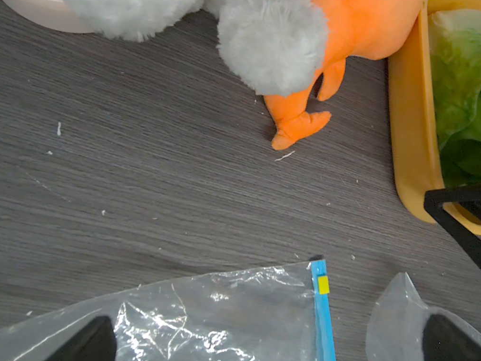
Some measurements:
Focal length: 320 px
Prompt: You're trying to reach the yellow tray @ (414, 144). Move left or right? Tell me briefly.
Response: The yellow tray is positioned to the gripper's right.

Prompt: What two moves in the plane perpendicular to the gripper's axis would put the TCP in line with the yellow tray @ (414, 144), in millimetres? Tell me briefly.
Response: It's 144 mm to the right and 41 mm down.

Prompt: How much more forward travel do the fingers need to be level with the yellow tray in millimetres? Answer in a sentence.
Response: Along where the gripper points, the separation between its tips and the yellow tray is 212 mm.

